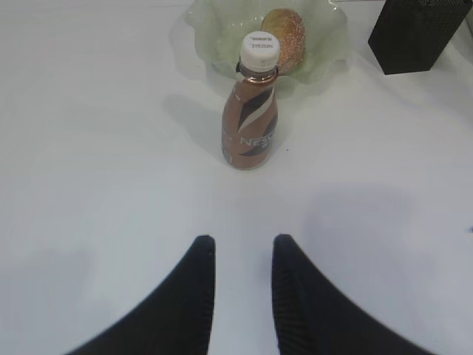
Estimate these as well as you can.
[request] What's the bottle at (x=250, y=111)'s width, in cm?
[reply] 4.7 centimetres
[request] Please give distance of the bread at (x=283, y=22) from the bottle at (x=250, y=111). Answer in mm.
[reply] 194 millimetres
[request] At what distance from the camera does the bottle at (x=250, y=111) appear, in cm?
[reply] 34.1 centimetres
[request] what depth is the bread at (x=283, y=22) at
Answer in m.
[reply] 0.473 metres
